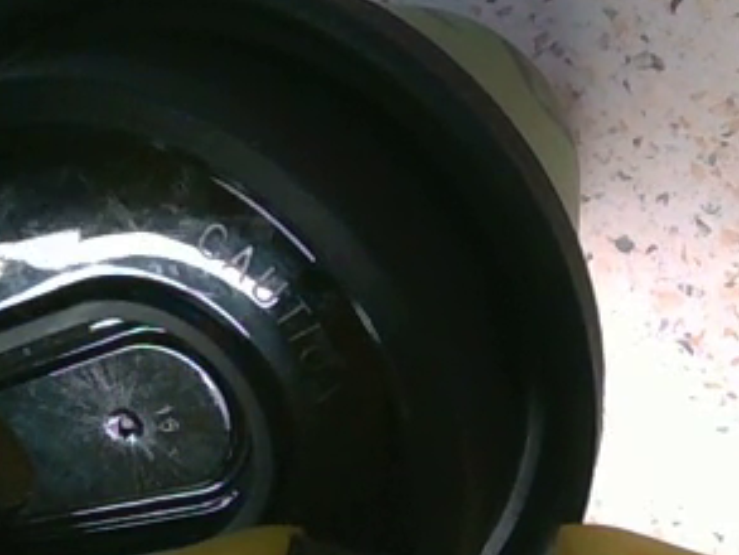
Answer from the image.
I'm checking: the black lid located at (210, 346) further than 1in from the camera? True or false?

True.

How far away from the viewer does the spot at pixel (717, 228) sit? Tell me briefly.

Around 7in.

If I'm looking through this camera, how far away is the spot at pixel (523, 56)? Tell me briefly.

Roughly 7in from the viewpoint.

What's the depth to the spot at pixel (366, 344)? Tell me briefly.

Roughly 3in from the viewpoint.

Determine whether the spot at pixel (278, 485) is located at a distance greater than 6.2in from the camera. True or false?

False.

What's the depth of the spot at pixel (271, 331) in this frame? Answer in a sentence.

It's 3in away.

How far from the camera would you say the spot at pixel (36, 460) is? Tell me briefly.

4in.

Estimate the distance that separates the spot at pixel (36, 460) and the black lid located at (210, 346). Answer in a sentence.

It comes to 1in.

